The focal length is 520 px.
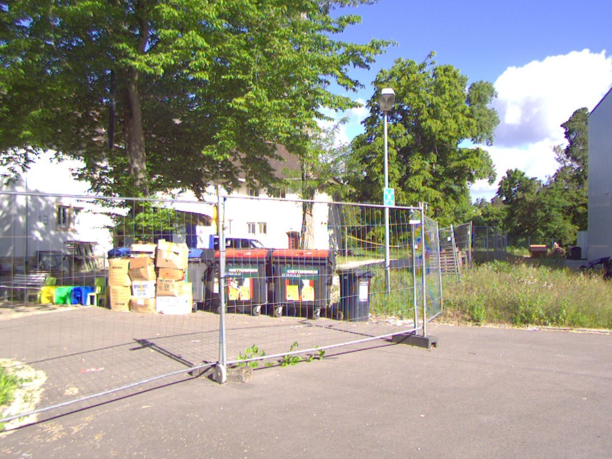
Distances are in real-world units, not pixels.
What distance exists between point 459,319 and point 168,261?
20.7ft

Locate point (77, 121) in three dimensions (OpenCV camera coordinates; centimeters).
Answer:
(-682, -308, 1523)

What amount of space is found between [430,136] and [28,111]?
42840mm

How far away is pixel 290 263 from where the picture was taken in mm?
11191

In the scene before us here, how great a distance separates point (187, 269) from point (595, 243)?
4859cm

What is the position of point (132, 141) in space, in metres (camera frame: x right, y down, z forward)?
(-4.56, -2.22, 13.46)

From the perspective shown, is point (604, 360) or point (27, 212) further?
point (27, 212)

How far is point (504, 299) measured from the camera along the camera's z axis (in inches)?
441

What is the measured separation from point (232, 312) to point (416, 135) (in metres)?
42.9

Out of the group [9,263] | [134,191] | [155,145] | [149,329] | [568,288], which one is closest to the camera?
[149,329]

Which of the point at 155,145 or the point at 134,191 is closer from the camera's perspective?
the point at 134,191

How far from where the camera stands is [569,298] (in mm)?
10556

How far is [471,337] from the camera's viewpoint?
8.79m

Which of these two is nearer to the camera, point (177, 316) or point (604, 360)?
point (604, 360)

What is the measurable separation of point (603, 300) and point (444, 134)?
39.6 metres

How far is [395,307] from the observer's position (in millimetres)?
11731

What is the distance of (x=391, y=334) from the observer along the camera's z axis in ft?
26.5

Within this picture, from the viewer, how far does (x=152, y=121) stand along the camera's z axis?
580 inches

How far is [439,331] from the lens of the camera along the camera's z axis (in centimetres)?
931

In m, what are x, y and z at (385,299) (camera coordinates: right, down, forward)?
(1.77, 1.54, 11.98)

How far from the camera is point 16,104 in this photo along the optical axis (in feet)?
36.8

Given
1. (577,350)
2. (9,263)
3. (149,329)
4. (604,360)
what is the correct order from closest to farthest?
1. (604,360)
2. (577,350)
3. (149,329)
4. (9,263)

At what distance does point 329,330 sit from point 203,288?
13.2 ft
